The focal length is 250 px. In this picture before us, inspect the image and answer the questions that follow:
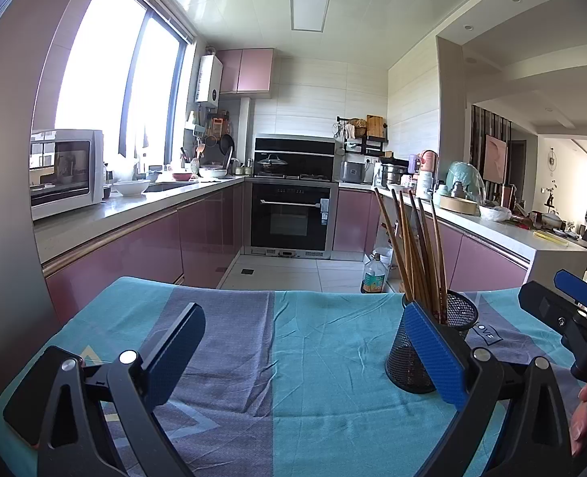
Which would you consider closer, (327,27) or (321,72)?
(327,27)

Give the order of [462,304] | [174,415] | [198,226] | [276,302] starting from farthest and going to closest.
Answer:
1. [198,226]
2. [276,302]
3. [462,304]
4. [174,415]

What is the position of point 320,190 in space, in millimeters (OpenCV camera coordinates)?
(238, -428, 2181)

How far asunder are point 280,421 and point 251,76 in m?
2.67

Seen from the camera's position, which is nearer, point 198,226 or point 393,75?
point 198,226

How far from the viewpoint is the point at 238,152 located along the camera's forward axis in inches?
99.08

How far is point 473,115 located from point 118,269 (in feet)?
12.64

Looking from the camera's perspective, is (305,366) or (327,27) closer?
(305,366)

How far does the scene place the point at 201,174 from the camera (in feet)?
5.90

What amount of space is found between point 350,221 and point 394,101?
1418mm

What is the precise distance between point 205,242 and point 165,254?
1.515ft

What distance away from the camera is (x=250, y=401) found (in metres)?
0.19

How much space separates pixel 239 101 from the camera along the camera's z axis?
2370 mm

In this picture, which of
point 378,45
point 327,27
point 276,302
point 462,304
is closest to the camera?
point 462,304

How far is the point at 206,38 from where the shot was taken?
1704 mm

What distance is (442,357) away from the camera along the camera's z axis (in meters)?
0.07

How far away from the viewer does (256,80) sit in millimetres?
2122

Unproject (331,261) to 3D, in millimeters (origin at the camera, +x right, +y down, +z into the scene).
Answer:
(354, 220, 2318)

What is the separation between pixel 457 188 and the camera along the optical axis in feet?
3.73

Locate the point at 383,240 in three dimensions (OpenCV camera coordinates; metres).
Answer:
(0.722, 0.015, 1.915)

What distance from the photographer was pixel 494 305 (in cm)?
34.3

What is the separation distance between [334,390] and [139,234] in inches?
27.19

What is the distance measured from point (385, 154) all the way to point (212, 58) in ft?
6.71
